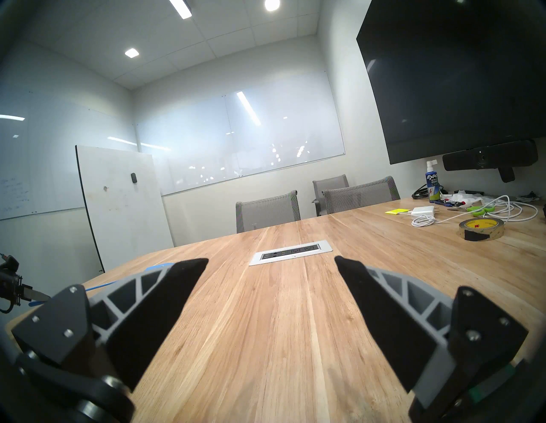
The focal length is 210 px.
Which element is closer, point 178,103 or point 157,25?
point 157,25

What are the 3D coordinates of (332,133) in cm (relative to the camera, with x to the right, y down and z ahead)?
(86.8, -102.3, 285.3)

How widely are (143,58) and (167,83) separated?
0.604 metres

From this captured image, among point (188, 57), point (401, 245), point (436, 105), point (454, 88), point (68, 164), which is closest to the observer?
point (401, 245)

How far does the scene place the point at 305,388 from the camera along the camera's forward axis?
7.29 inches

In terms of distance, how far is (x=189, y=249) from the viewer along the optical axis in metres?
1.051

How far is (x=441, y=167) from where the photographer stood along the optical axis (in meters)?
1.040

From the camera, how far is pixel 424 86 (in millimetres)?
816

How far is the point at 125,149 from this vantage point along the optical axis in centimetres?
287.3

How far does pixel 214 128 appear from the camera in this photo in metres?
3.024

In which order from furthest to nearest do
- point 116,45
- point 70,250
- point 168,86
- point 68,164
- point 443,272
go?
point 168,86 → point 116,45 → point 68,164 → point 70,250 → point 443,272

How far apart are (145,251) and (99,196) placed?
0.863 metres

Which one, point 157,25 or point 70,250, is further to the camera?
point 157,25

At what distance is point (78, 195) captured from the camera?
6.431 ft

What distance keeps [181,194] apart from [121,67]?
2.038 m

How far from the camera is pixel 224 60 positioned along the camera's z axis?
9.538ft

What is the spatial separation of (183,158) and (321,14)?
2.738 metres

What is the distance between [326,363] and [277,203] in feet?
3.896

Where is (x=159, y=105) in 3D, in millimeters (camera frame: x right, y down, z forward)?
(-1775, -1609, 3082)

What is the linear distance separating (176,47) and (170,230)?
265.3cm

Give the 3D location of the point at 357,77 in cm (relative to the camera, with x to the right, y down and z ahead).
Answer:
(84.5, -125.0, 187.1)

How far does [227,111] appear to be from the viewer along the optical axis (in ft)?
9.780

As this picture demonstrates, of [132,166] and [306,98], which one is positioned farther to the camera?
[306,98]
